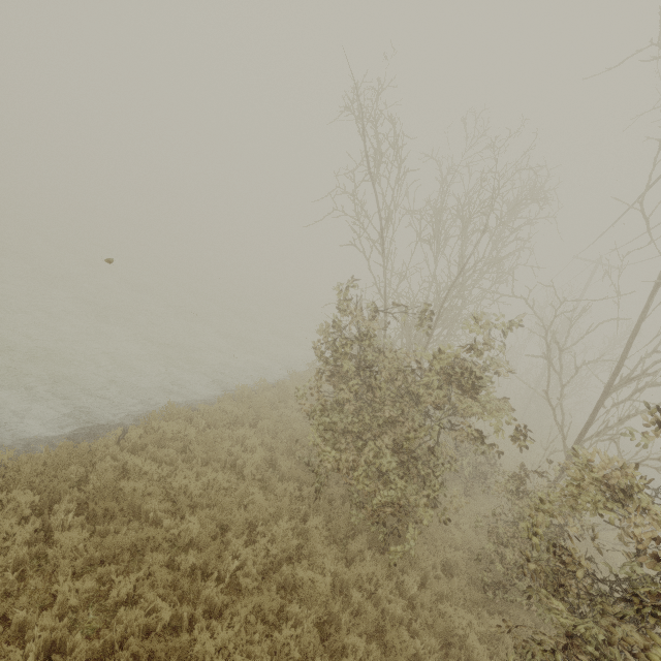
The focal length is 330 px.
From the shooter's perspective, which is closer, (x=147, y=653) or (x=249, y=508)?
(x=147, y=653)

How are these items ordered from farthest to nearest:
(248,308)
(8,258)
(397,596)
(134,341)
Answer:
(248,308), (8,258), (134,341), (397,596)

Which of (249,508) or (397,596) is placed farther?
(249,508)

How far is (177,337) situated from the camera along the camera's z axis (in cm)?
1792

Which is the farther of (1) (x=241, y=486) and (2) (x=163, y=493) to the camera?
(1) (x=241, y=486)

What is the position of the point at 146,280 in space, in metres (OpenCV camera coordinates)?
(-15.51, -4.21, 27.80)

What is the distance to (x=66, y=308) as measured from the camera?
1662 centimetres

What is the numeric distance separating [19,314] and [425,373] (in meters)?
17.1

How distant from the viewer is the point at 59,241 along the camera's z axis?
101 feet

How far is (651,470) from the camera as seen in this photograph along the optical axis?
2148cm

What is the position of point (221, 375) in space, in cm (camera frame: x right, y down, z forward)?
(-479, 198, 1454)

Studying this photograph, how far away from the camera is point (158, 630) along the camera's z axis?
4523 millimetres

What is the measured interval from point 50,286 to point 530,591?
79.7 feet

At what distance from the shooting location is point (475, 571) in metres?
7.93

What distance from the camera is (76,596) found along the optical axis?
15.5 feet

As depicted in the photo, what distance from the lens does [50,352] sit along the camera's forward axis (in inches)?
475

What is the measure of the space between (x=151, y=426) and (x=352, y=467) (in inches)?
217

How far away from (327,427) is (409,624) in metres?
4.00

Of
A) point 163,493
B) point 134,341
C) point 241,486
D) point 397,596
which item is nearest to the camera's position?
point 397,596

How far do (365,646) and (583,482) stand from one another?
439cm
